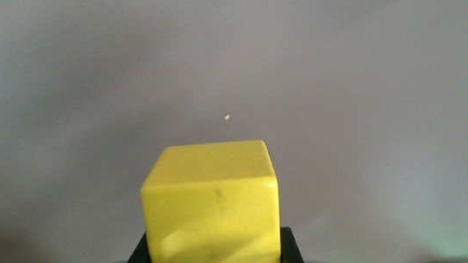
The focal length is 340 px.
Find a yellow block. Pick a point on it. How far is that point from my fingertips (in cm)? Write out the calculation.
Where the fingertips would meet: at (220, 241), depth: about 16.4 cm
Yellow block: at (211, 219), depth: about 12.1 cm
Forward = object depth - fingertip depth = 12.1 - 16.4 = -4.3 cm
Right of the fingertips: about 0.0 cm
Down from the fingertips: about -2.4 cm
Total distance = sqrt(forward^2 + right^2 + down^2) = sqrt((-4.3)^2 + 0.0^2 + (-2.4)^2) = 4.9 cm
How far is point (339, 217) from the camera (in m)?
0.482
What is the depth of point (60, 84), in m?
0.321
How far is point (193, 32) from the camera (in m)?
0.327
